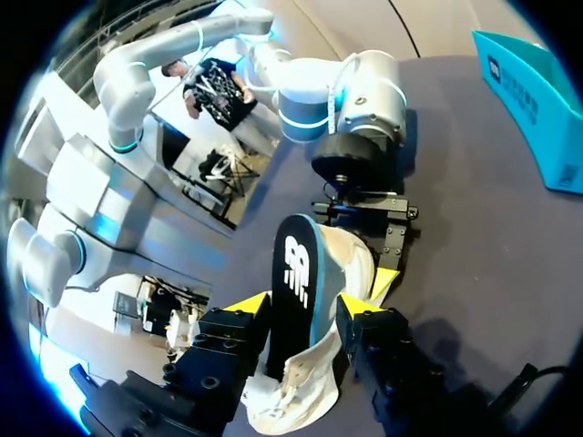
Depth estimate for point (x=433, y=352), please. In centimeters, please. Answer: 13.4 cm
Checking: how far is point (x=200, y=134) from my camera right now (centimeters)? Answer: 224.9 cm
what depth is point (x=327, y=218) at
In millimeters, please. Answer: 241 mm
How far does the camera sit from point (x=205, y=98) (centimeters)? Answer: 115.6 cm
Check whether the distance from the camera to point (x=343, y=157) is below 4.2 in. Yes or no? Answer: no
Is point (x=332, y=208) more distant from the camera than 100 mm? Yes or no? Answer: yes
